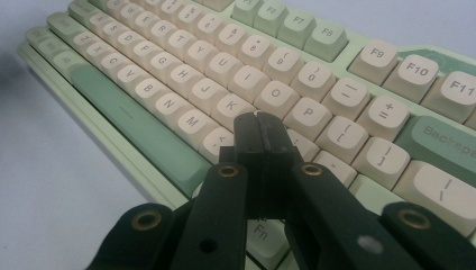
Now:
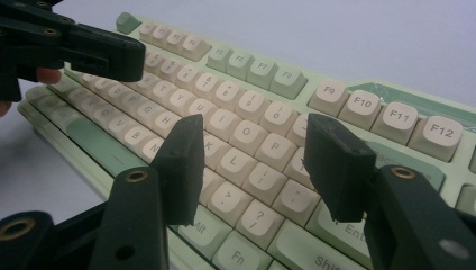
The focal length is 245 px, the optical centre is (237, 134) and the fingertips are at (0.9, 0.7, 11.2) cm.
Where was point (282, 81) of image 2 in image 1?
[321, 39]
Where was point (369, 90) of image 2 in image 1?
[426, 56]
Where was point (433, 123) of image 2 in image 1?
out of view
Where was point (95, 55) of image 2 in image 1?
out of view
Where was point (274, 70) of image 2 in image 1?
[312, 26]
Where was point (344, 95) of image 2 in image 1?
[393, 60]
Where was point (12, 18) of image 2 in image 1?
out of view
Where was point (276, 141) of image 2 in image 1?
[310, 106]
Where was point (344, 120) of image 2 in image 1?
[389, 90]
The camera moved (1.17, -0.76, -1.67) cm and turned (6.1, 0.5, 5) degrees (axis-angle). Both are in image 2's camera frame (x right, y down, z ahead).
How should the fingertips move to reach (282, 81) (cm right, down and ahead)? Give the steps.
Same point in image 1: (321, 39)
Lens distortion: small
Without the rotation = (321, 39) rotated by (-6.1, -0.5, -5) degrees = (309, 62)
Disparity in x = 309 − 282 = 27 px
Pixels from centre = 309 − 237 = 72 px
Depth = (focal length × move right − pixels from centre × move ahead) ÷ disparity = (245 × 1.17 − 72 × (-1.67)) ÷ 27 = (286.65 − (-120.24)) ÷ 27 = 406.89 ÷ 27 = 15.1 cm
Right of the camera = (x − centre x) × depth ÷ focal length = (282 − 237) × 15.1 ÷ 245 = 2.8 cm
Down from the camera = (y − centre y) × depth ÷ focal length = (81 − 134) × 15.1 ÷ 245 = -3.3 cm
From the fingertips = (right, down, depth) − fingertips = (2.8, -3.3, 15.1) − (0.9, 0.7, 11.2) = (1.9, -4.0, 3.9) cm
Would the fingertips close on that exact spot? no
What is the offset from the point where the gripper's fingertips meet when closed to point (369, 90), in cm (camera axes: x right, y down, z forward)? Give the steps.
Same point in image 1: (426, 56)
Lens distortion: small
Without the rotation = (426, 56) rotated by (-6.1, -0.5, -5) degrees = (411, 69)
Disparity in x = 411 − 369 = 42 px
Pixels from centre = 411 − 237 = 174 px
Depth = (focal length × move right − pixels from centre × move ahead) ÷ disparity = (245 × 1.17 − 174 × (-1.67)) ÷ 42 = (286.65 − (-290.58)) ÷ 42 = 577.23 ÷ 42 = 13.7 cm
Right of the camera = (x − centre x) × depth ÷ focal length = (369 − 237) × 13.7 ÷ 245 = 7.4 cm
Down from the camera = (y − centre y) × depth ÷ focal length = (90 − 134) × 13.7 ÷ 245 = -2.5 cm
From the fingertips = (right, down, depth) − fingertips = (7.4, -2.5, 13.7) − (0.9, 0.7, 11.2) = (6.5, -3.2, 2.5) cm
Would the fingertips close on that exact spot? no
